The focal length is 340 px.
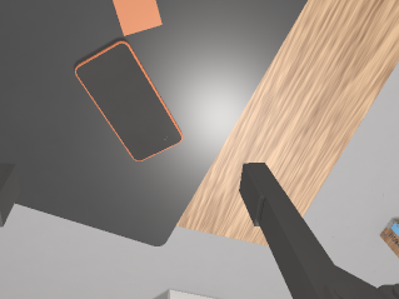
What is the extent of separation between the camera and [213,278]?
179.6 centimetres

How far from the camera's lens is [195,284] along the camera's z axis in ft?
5.921

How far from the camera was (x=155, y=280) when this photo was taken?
5.762ft

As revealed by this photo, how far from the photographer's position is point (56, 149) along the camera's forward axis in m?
0.444

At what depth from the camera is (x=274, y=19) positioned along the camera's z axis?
40.1cm

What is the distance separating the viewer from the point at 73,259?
161.2 cm

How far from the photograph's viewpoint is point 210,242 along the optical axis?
5.472 feet

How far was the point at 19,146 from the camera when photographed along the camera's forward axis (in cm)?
43.3
